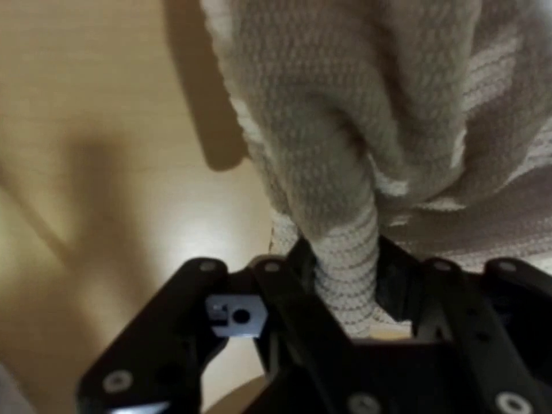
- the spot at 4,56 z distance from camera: 14 centimeters.
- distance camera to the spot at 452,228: 16 centimeters.
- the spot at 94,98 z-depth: 15 centimeters.
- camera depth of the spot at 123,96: 15 centimeters.
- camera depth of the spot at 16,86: 15 centimeters.
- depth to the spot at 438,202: 16 centimeters.
